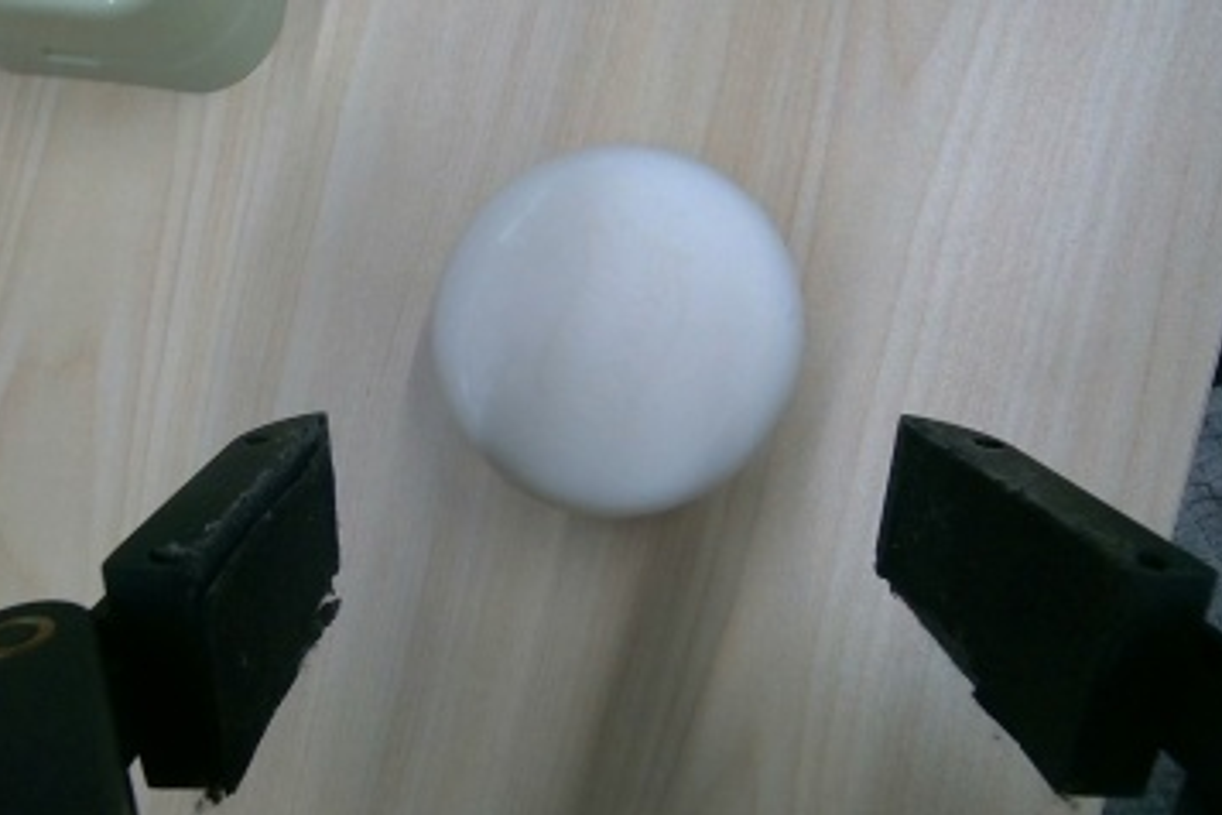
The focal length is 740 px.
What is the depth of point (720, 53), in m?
0.16
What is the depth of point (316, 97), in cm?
17.1
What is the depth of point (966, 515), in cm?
8.1
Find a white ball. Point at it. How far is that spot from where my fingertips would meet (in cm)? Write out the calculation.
Where the fingertips would meet: at (611, 453), depth ≈ 11.2 cm
White ball: at (617, 330), depth ≈ 12.3 cm
Ahead = object depth - fingertip depth = 12.3 - 11.2 = 1.1 cm
Right of the fingertips ≈ 0.2 cm
Down from the fingertips ≈ -2.0 cm
Distance = √(ahead² + right² + down²) = √(1.1² + 0.2² + (-2.0)²) = 2.3 cm
